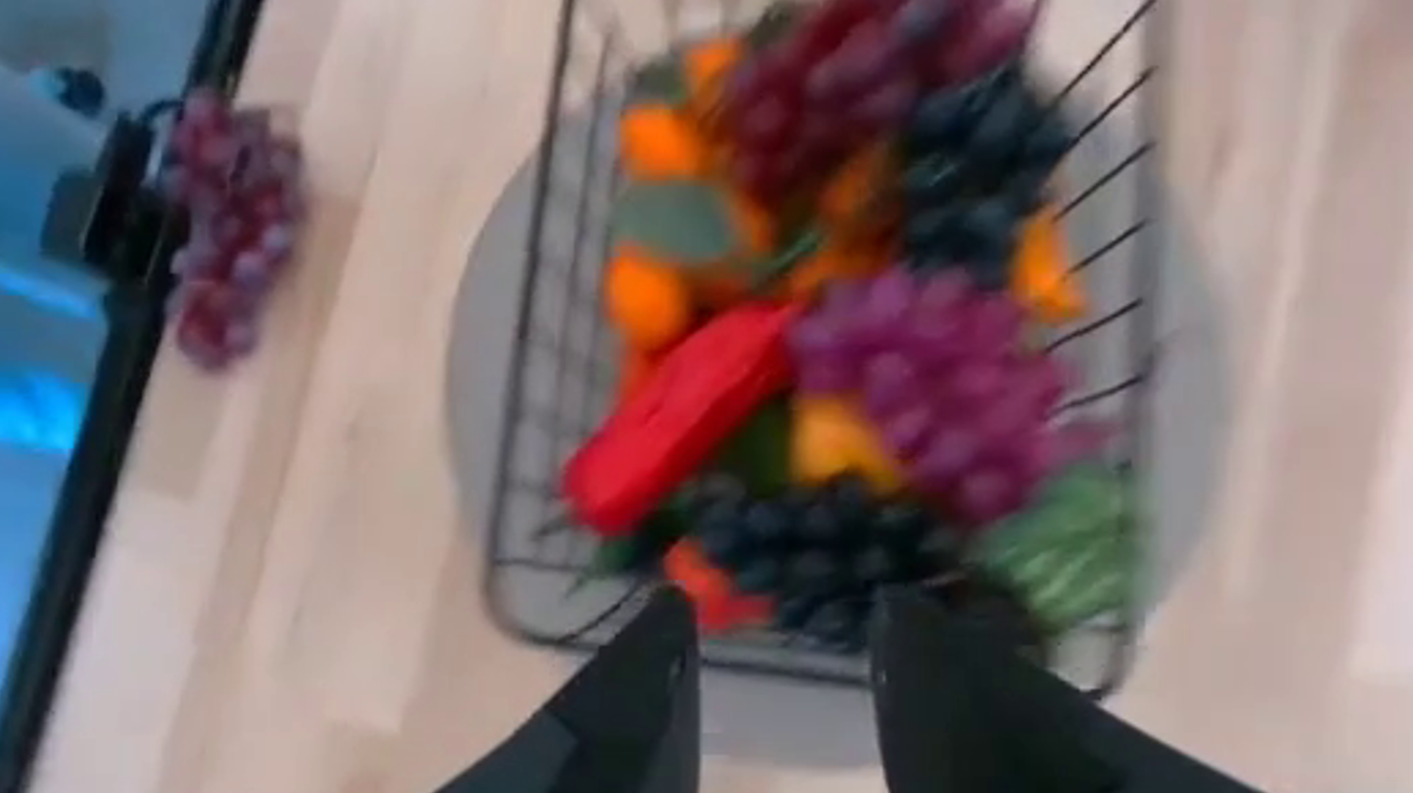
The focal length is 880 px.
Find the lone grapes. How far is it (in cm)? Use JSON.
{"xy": [228, 220], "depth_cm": 44.2}
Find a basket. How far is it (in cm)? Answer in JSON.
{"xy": [526, 548], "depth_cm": 44.1}
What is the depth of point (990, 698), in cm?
7.3
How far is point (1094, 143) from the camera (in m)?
0.439
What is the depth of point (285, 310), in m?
0.474
